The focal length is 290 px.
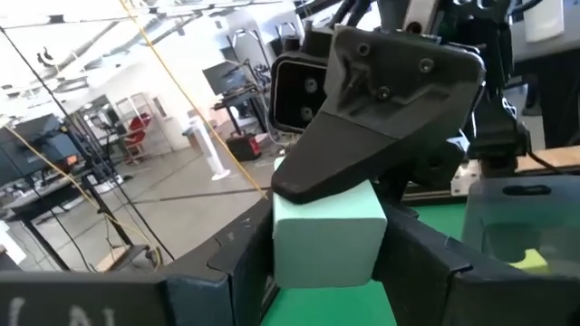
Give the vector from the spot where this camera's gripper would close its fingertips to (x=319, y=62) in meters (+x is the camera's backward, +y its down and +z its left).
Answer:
(-0.068, -0.082, -0.006)

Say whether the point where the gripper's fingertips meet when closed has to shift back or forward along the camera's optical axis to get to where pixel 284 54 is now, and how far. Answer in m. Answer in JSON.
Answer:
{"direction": "forward", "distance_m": 0.073}

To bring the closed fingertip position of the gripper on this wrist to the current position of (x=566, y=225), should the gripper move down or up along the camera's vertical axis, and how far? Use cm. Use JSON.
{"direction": "down", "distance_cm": 6.5}

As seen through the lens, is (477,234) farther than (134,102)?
No

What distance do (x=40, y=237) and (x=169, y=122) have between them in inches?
136.53

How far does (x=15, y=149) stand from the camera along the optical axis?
6.585 ft

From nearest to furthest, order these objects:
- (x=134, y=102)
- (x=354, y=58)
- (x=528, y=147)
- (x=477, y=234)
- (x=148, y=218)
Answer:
(x=354, y=58) → (x=477, y=234) → (x=528, y=147) → (x=148, y=218) → (x=134, y=102)

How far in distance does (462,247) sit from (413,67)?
7.1cm

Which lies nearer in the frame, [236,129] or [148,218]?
[148,218]

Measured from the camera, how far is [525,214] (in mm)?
438

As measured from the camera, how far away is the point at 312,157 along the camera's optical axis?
91 millimetres

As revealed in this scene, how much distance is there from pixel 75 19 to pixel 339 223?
477.7cm

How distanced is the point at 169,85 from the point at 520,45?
539.9 centimetres

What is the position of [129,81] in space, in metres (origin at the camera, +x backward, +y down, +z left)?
(-5.107, -1.474, 2.865)

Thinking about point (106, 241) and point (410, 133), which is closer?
point (410, 133)

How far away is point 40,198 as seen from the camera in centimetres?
214.3

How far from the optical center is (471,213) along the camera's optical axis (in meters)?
0.42

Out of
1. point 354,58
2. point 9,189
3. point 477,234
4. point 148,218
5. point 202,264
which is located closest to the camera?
point 202,264

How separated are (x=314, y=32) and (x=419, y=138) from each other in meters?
0.11

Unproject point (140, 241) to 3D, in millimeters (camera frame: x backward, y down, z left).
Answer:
(-2961, 768, 1548)

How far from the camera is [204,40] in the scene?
16.368ft

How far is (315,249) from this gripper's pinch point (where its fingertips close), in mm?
23

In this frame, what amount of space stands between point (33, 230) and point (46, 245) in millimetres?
162

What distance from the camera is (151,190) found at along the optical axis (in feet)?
15.67

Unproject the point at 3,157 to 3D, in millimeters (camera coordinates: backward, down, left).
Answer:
(-1964, -59, 1957)

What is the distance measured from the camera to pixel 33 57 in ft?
14.33

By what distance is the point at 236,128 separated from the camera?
456.1 cm
